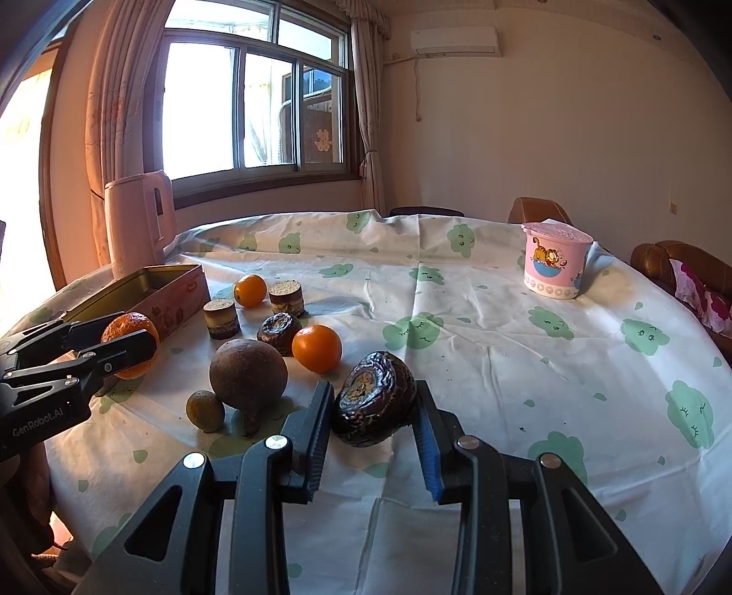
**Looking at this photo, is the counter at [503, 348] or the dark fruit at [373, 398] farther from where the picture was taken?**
the counter

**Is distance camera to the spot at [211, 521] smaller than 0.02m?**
no

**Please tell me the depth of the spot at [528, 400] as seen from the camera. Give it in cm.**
16.3cm

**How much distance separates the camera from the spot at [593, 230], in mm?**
1726mm

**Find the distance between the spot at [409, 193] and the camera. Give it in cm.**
245.9cm

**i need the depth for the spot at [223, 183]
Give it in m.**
1.268m

